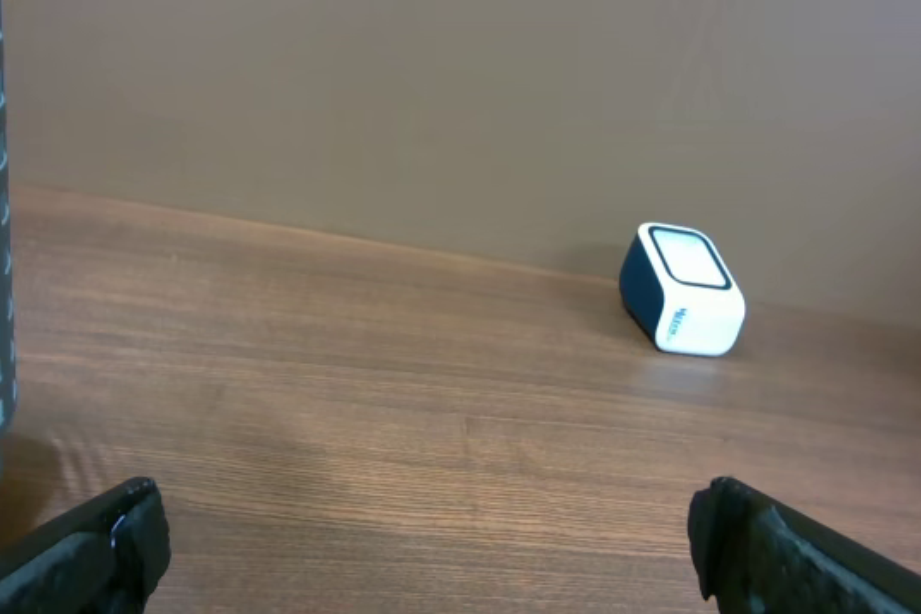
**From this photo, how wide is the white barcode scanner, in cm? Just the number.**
12.0

